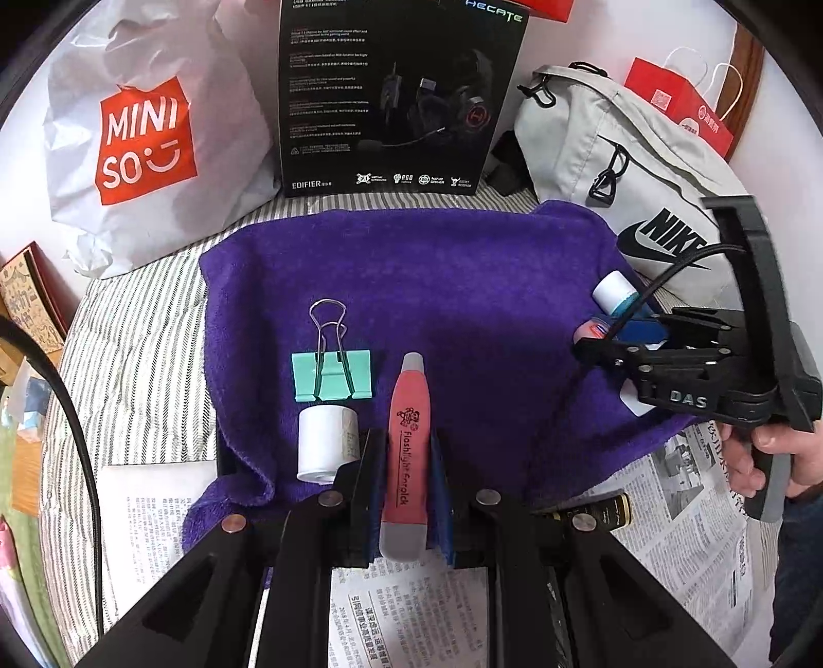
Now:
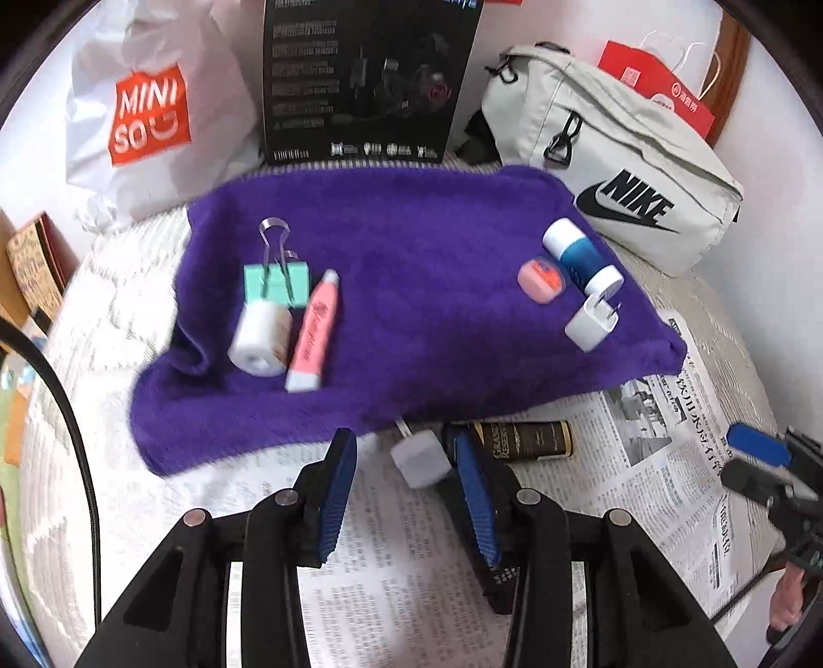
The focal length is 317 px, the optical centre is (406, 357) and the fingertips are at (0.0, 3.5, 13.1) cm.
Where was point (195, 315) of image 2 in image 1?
[244, 423]
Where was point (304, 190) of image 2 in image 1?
[340, 237]
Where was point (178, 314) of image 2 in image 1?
[219, 419]
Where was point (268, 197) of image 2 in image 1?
[298, 246]
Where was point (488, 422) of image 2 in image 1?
[563, 509]
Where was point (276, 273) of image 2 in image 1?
[332, 360]
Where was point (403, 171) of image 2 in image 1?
[448, 216]
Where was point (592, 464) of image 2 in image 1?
[643, 526]
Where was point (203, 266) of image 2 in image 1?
[237, 349]
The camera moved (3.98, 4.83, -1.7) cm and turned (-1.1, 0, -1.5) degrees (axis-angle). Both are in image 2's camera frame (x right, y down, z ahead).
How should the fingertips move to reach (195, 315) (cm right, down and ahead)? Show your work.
Match in image 1: (244, 423)
Lens distortion: too large to triangulate
Depth ≈ 14.7 cm
Right of the camera ≈ -11.8 cm
Down from the camera ≈ -2.3 cm
From the fingertips = (right, down, depth) − fingertips = (-11.8, -2.3, 14.7) − (0.0, 3.5, 13.1) = (-11.8, -5.8, 1.6) cm
Between the fingers? no
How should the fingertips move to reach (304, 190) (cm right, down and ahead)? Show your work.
Match in image 1: (340, 237)
Lens distortion: too large to triangulate
Depth ≈ 22.7 cm
Right of the camera ≈ -8.5 cm
Down from the camera ≈ -13.9 cm
From the fingertips = (right, down, depth) − fingertips = (-8.5, -13.9, 22.7) − (0.0, 3.5, 13.1) = (-8.5, -17.4, 9.6) cm
Between the fingers? no
